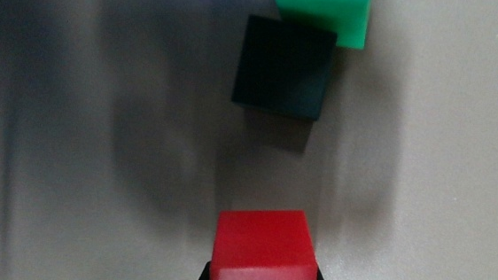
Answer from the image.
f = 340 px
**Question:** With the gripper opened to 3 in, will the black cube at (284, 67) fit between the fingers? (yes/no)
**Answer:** yes

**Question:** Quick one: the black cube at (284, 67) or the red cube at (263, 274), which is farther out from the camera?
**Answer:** black cube

